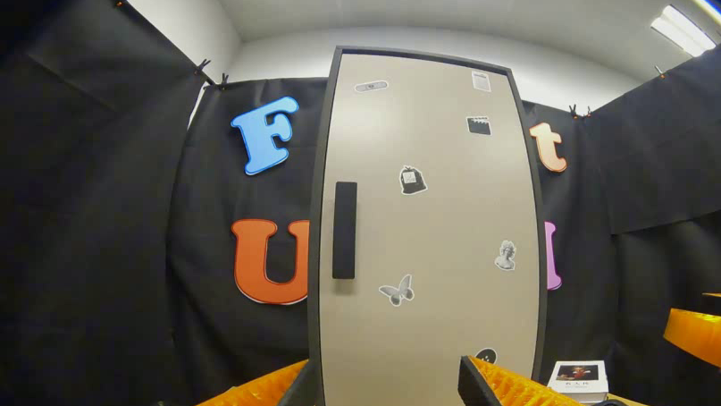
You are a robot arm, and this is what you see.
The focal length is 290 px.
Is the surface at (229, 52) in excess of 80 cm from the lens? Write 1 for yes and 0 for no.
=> 1
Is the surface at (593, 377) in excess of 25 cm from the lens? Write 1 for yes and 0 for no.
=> 1
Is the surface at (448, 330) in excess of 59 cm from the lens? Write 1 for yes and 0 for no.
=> 0
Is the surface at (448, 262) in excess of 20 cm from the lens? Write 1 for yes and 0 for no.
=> 1
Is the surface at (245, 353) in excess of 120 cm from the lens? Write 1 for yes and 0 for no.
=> 0
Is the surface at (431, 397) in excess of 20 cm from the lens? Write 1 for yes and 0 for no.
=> 1
